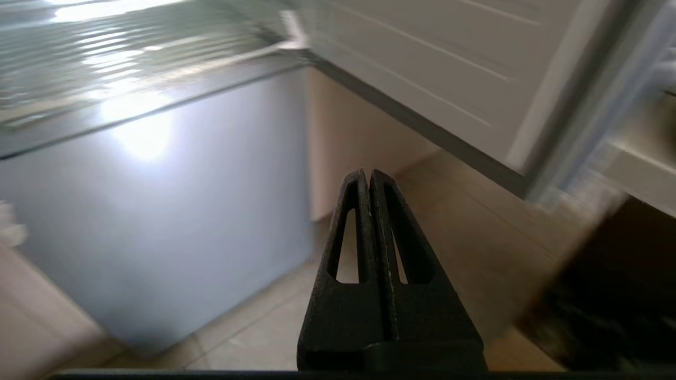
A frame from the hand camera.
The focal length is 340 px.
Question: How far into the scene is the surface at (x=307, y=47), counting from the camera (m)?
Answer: 0.556 m

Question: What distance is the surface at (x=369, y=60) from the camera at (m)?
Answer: 0.456 m

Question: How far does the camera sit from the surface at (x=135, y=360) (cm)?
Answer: 97.9 cm

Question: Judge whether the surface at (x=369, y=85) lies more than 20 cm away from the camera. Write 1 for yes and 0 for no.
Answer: 1

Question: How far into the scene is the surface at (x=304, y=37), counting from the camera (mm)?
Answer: 550 mm

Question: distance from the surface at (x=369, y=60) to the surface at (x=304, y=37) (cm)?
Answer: 15.5 cm

